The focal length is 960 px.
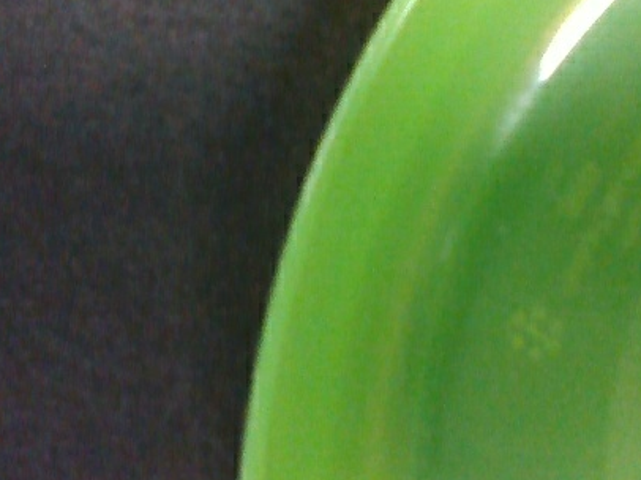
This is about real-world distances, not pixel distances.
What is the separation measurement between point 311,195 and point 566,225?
0.032 metres

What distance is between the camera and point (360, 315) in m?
0.094

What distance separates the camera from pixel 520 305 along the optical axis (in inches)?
4.00

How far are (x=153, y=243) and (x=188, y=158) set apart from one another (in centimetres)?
1.0

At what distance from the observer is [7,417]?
0.356 ft

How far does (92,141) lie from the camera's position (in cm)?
10.7

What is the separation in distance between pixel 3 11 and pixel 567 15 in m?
0.061

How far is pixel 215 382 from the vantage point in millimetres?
107

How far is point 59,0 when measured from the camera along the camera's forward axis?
107 mm

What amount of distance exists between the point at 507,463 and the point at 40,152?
0.200ft

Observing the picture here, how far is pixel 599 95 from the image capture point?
10.0 cm

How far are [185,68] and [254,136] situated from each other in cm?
1.1

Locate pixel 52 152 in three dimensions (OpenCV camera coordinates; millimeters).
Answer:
(-29, -10, 108)

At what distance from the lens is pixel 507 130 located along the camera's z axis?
0.323ft

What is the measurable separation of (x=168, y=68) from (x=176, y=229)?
1.8 centimetres

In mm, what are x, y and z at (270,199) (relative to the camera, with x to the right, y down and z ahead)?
(-6, -4, 106)

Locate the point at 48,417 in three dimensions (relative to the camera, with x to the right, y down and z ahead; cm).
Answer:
(-3.0, 2.0, 10.8)

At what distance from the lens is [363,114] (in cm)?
8.6
